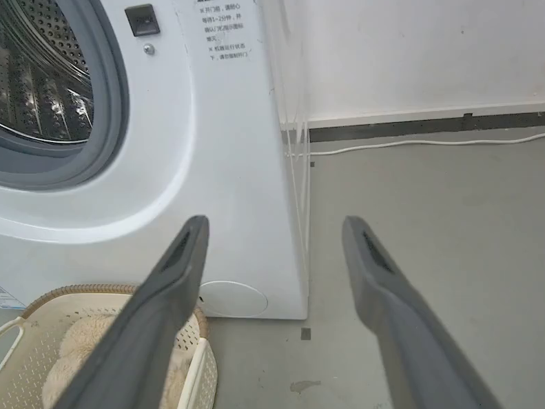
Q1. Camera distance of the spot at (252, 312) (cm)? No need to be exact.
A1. 54 centimeters

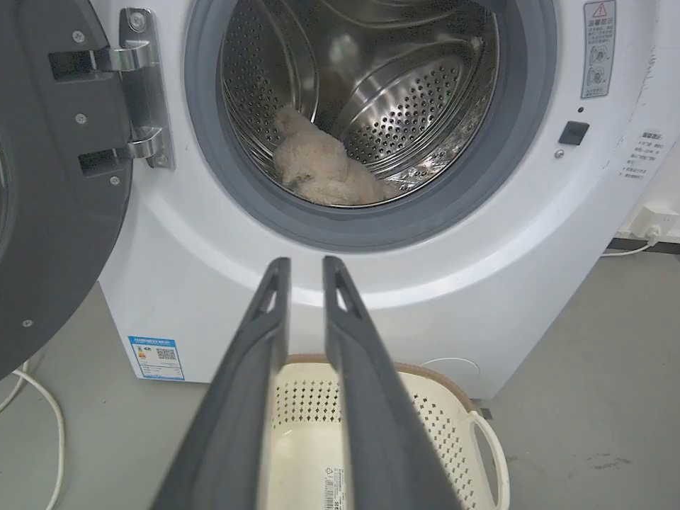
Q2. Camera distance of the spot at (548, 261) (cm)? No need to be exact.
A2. 42 centimeters

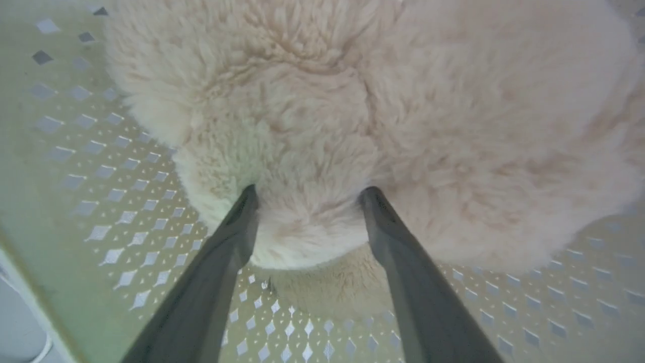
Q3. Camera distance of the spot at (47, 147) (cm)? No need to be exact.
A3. 10 centimeters

